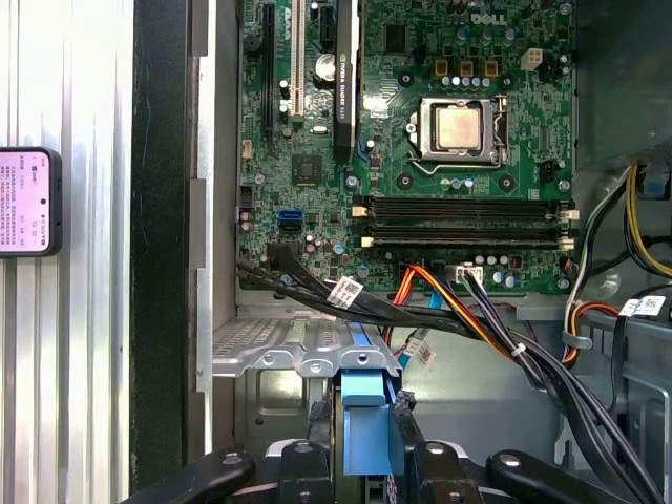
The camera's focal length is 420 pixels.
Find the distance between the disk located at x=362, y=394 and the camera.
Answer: It's roughly 6.3 inches from the lens.
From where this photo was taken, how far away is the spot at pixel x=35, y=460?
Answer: Roughly 12.3 inches.
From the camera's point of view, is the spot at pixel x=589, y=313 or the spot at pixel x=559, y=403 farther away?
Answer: The spot at pixel x=589, y=313.
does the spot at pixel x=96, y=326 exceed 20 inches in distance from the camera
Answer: no
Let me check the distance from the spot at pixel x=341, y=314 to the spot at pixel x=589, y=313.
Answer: That's roughly 6.9 inches.
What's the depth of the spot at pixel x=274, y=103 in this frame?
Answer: It's roughly 11.7 inches from the lens.
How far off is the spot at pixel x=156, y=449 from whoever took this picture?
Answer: It's roughly 5.6 inches from the lens.
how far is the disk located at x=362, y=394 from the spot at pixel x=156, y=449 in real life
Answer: Just about 3.0 inches.
